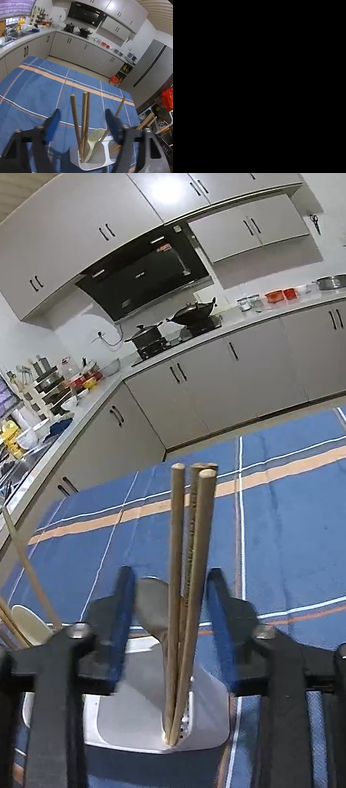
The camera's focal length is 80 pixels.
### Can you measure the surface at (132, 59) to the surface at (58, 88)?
~2.44 metres

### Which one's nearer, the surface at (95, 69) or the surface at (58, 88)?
the surface at (58, 88)

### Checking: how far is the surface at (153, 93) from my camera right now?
~1.07 metres

